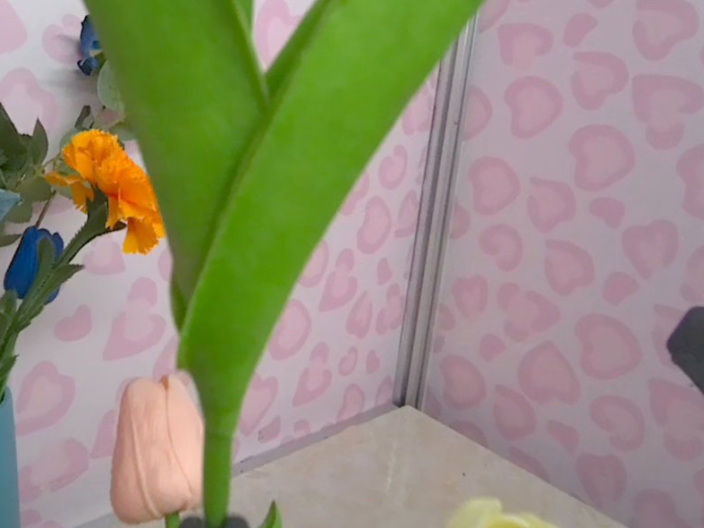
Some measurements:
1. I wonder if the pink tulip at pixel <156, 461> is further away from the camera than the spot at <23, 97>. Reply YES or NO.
NO.
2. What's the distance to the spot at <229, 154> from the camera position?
About 7.7 cm.
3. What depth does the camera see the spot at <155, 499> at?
About 17.6 cm.
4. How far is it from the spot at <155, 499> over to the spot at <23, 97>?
About 38.6 cm.
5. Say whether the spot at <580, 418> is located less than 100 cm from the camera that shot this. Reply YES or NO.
YES.
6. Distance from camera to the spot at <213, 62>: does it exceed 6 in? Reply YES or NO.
NO.
